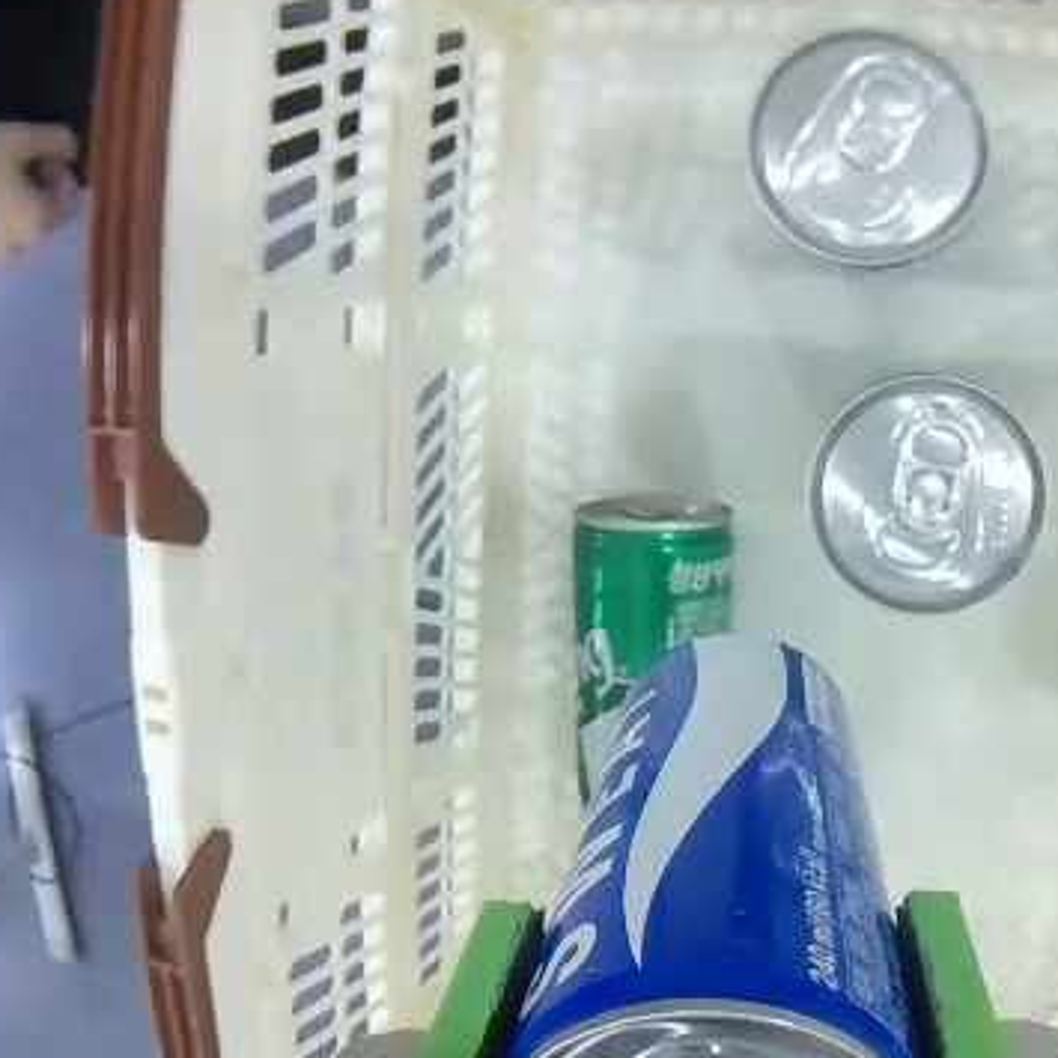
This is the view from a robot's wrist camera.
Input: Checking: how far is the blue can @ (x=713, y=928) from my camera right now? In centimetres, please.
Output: 11.1 cm.
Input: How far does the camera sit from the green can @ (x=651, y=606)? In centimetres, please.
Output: 32.5 cm.
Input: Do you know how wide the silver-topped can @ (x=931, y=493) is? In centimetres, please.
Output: 5.0 cm.
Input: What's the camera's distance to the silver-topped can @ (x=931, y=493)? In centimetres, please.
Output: 22.0 cm.
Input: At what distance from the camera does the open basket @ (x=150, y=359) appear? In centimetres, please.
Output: 18.0 cm.
